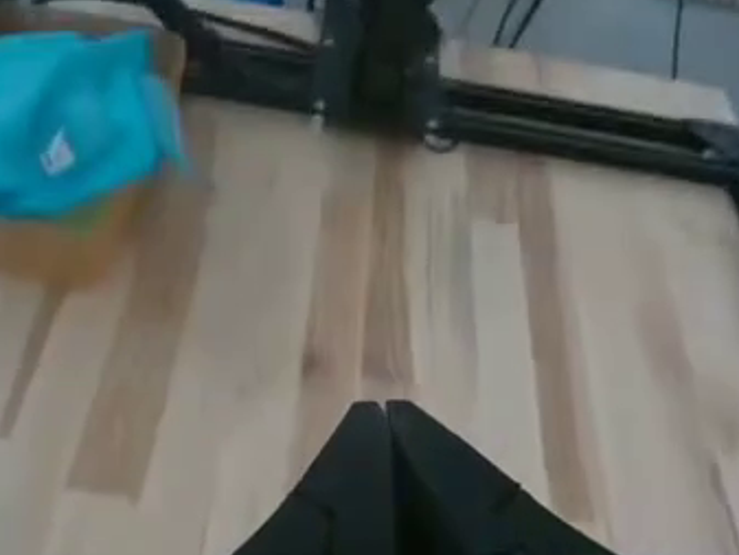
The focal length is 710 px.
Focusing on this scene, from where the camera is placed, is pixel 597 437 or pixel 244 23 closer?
pixel 597 437

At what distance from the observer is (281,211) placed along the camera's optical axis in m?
0.603

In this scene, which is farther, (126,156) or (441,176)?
(441,176)

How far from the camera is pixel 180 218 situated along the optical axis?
1.884ft

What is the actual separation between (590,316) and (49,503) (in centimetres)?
42.9

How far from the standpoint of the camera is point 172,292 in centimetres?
52.5

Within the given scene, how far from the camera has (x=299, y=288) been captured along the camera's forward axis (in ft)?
1.815

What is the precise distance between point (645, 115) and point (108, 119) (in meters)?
0.555

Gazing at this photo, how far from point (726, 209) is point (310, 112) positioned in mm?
416

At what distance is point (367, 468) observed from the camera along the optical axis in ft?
0.263

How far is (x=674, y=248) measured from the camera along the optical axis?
2.202 ft

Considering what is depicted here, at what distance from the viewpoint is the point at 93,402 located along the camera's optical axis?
0.454 m

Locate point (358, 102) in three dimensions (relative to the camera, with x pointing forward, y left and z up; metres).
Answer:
(0.688, 0.012, 0.167)

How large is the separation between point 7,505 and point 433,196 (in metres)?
0.426

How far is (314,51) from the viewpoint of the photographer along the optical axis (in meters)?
0.734

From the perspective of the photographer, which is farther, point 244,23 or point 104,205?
point 244,23

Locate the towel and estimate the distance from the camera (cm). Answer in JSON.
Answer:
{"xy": [51, 117], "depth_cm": 46.1}

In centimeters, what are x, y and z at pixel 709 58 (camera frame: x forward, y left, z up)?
(282.3, -127.0, 82.3)
